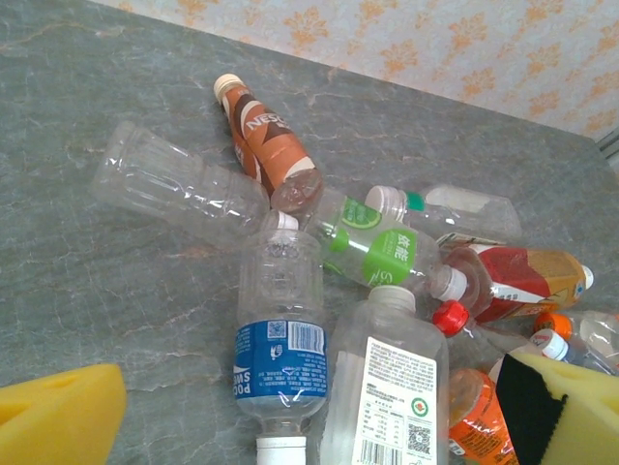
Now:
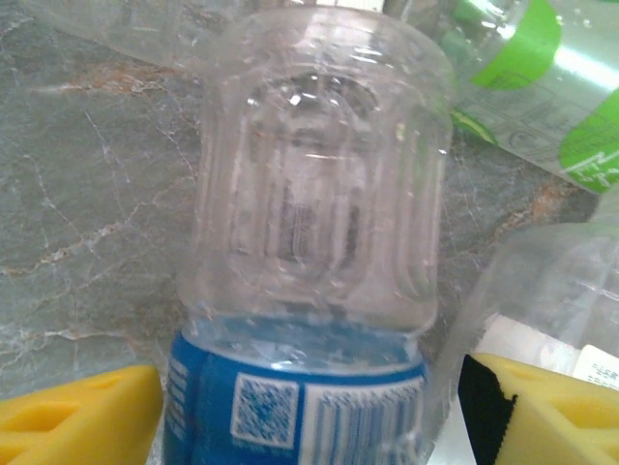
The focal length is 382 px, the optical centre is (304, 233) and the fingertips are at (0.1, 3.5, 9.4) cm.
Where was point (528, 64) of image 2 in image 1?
[342, 244]
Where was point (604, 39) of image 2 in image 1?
[360, 238]
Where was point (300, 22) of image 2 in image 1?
[273, 233]
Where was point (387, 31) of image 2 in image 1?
[299, 234]
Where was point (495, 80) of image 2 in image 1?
[335, 249]
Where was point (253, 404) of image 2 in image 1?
[273, 327]
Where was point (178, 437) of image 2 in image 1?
[247, 350]
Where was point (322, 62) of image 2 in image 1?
[281, 244]
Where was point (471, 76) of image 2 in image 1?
[327, 248]
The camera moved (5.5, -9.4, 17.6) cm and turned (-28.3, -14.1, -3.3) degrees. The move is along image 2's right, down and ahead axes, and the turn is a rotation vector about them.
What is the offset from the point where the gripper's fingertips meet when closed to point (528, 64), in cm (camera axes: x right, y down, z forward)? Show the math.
Same point in image 1: (342, 244)
Lens distortion: small
Corrected for the turn = (342, 244) rotated by (28.3, 14.1, 3.3) degrees = (460, 40)
Parallax in x = 460 - 528 = -68 px
Pixels from centre = 460 - 304 = 156 px
Depth = (focal length * move right - pixels from centre * move ahead) / parallax = (382 * 5.5 - 156 * 17.6) / (-68) = (2101 - 2745.6) / (-68) = -644.6 / (-68) = 9.5 cm
Right of the camera = (x - centre x) * depth / focal length = (528 - 304) * 9.5 / 382 = 5.6 cm
Down from the camera = (y - centre y) * depth / focal length = (64 - 233) * 9.5 / 382 = -4.2 cm
Offset = (right, down, depth) - fingertips = (5.6, -4.2, 9.5) - (0.1, 3.5, 9.4) = (5.5, -7.7, 0.1) cm
Is that point where the fingertips would close? no
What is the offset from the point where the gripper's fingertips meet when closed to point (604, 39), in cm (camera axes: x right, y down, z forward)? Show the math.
Same point in image 1: (360, 238)
Lens distortion: small
Corrected for the turn = (360, 238) rotated by (28.3, 14.1, 3.3) degrees = (484, 32)
Parallax in x = 484 - 604 = -120 px
Pixels from centre = 484 - 304 = 180 px
Depth = (focal length * move right - pixels from centre * move ahead) / parallax = (382 * 5.5 - 180 * 17.6) / (-120) = (2101 - 3168) / (-120) = -1067 / (-120) = 8.9 cm
Right of the camera = (x - centre x) * depth / focal length = (604 - 304) * 8.9 / 382 = 7.0 cm
Down from the camera = (y - centre y) * depth / focal length = (39 - 233) * 8.9 / 382 = -4.5 cm
Offset = (right, down, depth) - fingertips = (7.0, -4.5, 8.9) - (0.1, 3.5, 9.4) = (6.9, -8.0, -0.5) cm
Is that point where the fingertips would close? no
